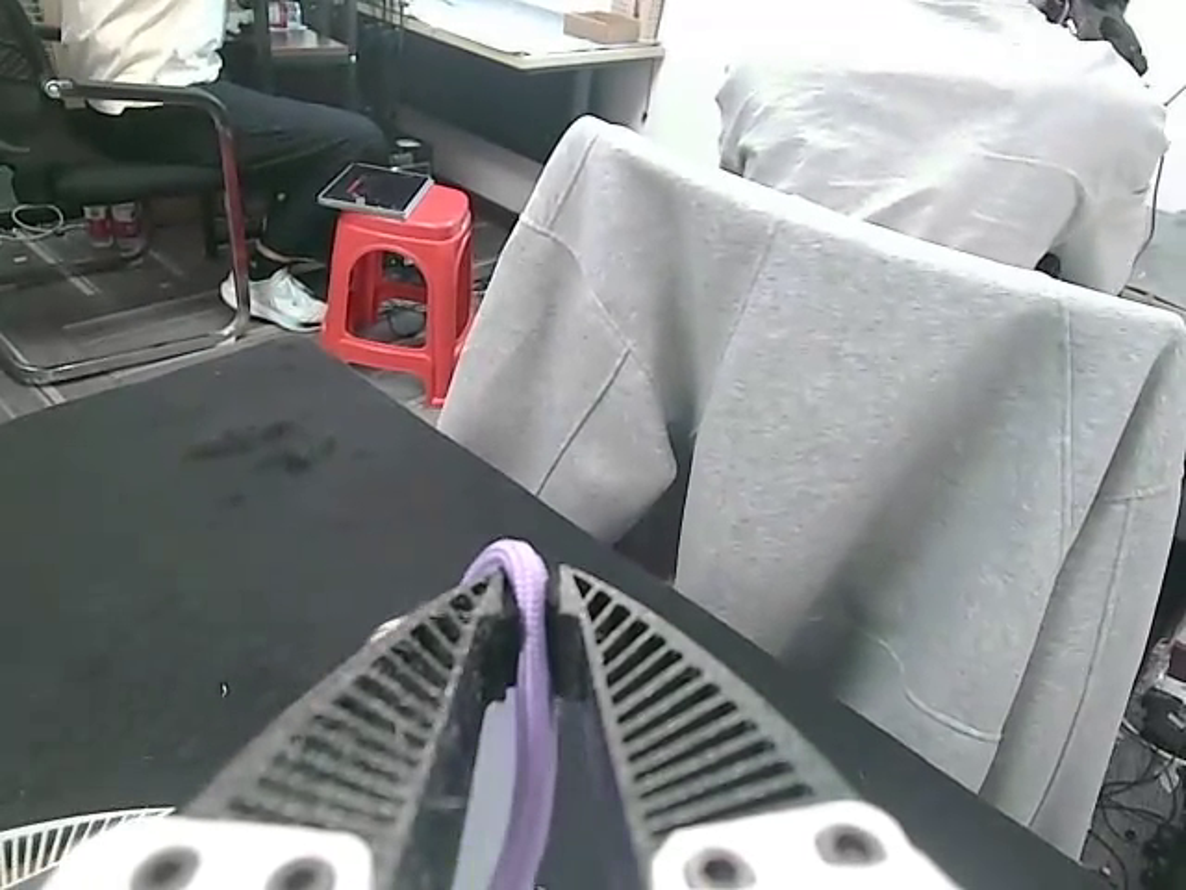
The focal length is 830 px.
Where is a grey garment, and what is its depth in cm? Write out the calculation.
Position in the image: (832, 425)
Endpoints: (462, 363), (1155, 595)
Span in pixels = sqrt((1155 - 462)**2 + (595 - 363)**2) = 731 px
True span ~ 58.8 cm
Distance = focal length * true span / span in pixels = 830 * 58.8 / 731 = 66.8 cm
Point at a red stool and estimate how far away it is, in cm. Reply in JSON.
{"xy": [393, 232], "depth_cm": 179.5}
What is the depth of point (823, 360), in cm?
60.3
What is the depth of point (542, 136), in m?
2.627
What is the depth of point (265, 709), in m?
0.481
